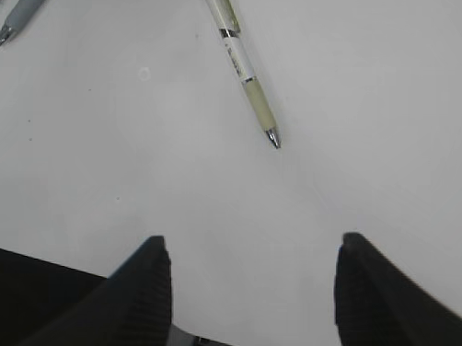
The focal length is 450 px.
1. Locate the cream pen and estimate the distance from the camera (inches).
236,54, 12.8 inches
